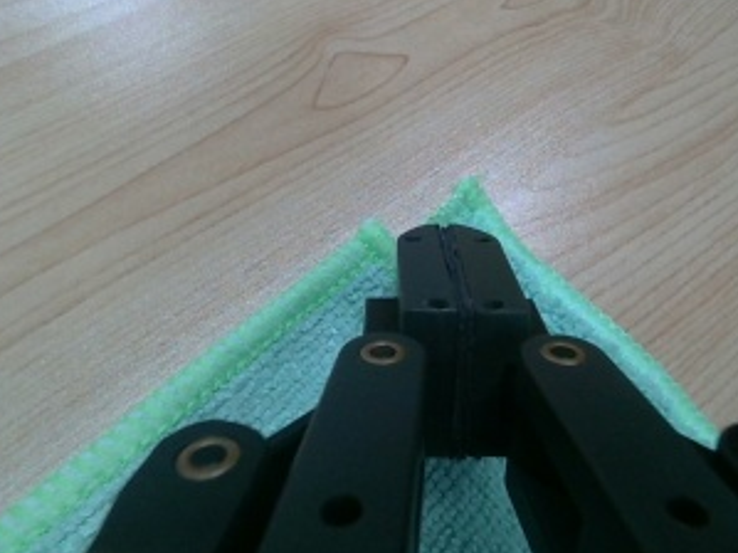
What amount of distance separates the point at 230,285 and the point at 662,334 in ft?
0.327

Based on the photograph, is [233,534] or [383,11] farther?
[383,11]

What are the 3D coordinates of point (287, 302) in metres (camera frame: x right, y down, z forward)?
(-0.016, 0.005, 0.107)

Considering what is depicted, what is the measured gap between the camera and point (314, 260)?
120 millimetres

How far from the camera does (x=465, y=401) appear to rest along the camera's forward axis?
8.1 cm

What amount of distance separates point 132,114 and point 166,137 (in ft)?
0.035

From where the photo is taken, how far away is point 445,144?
0.450ft

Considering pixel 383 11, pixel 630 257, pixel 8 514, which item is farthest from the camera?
pixel 383 11

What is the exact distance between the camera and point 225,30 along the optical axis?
5.73 inches

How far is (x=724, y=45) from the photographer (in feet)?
0.526

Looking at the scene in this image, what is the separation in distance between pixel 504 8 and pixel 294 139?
7.9 centimetres

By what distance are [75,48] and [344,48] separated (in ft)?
0.221

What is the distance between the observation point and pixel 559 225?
5.14 inches

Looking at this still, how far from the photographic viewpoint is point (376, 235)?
0.409ft

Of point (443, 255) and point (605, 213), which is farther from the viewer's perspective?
point (605, 213)

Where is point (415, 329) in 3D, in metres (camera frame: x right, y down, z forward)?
(0.007, 0.008, 0.081)

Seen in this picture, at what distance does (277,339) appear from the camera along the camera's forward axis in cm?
10.2

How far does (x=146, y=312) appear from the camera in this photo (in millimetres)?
115

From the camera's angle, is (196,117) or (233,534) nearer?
(233,534)

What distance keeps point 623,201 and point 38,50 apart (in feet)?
0.499

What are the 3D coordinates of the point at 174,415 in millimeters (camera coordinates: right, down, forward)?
(-35, 25, 98)

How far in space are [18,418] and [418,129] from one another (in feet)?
0.352

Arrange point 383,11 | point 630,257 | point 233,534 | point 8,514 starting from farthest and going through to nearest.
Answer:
point 383,11 → point 630,257 → point 8,514 → point 233,534
